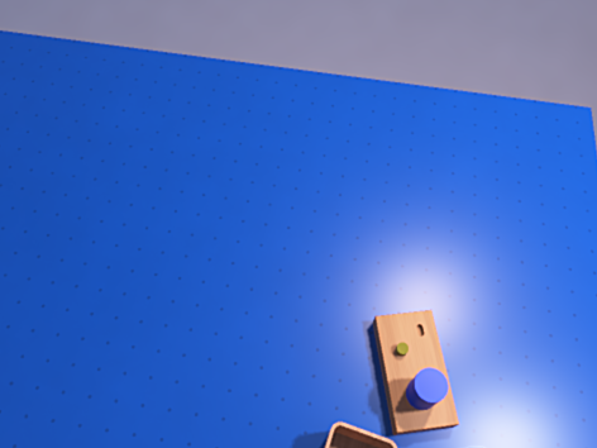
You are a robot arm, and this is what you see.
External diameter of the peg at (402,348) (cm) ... 1
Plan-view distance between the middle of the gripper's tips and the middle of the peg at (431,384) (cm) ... 12
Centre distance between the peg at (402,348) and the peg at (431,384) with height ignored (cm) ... 4
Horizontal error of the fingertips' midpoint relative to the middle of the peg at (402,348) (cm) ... 13
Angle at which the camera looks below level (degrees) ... 63
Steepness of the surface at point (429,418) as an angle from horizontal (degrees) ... 0
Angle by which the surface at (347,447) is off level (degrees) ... 0
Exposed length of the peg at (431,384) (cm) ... 3
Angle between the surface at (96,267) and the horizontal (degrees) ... 0
